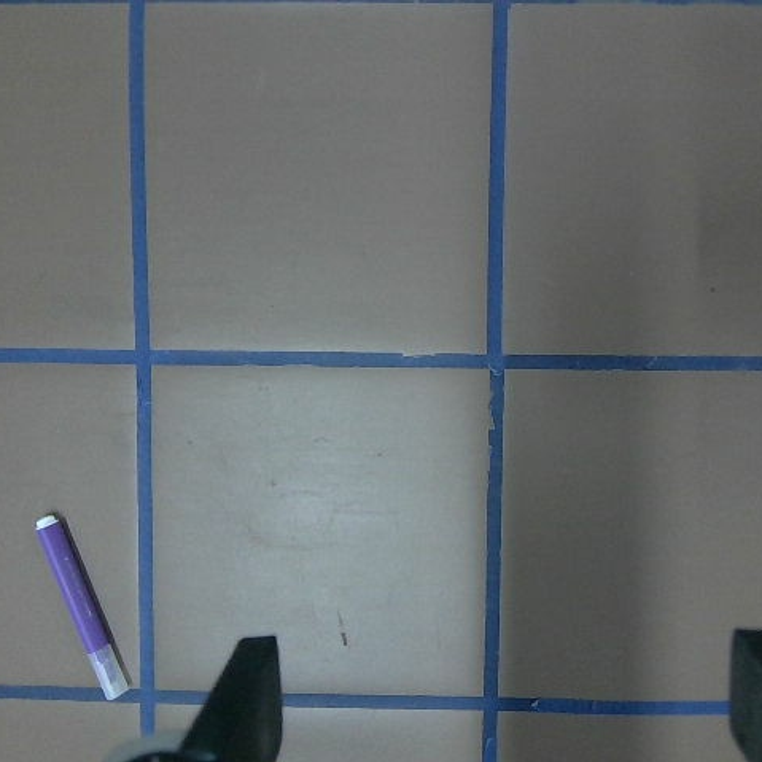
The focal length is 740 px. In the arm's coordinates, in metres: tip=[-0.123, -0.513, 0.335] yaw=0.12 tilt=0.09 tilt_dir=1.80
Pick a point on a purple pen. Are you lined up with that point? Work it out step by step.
Purple pen: at (51, 533)
Going straight down, the gripper lands at: (471, 454)
Offset right in the picture ≈ -0.290 m
Offset up in the picture ≈ -0.048 m
Picture right, in the arm's axes = (cos(yaw), sin(yaw)) = (cos(0.12), sin(0.12)) = (0.993, 0.120)
Picture up, in the arm's axes = (-sin(yaw), cos(yaw)) = (-0.120, 0.993)
Move = offset right × picture right + offset up × picture up = -0.290 × (0.993, 0.120) + (-0.048) × (-0.120, 0.993) = (-0.282, -0.082) m
New position = tip + move = (-0.123, -0.513) + (-0.282, -0.082) = (-0.405, -0.595) m
Length of the move = √((-0.282)² + (-0.082)²) = 0.294 m
Lined up (within 0.02 m)? 0.294 ≥ 0.02, so no
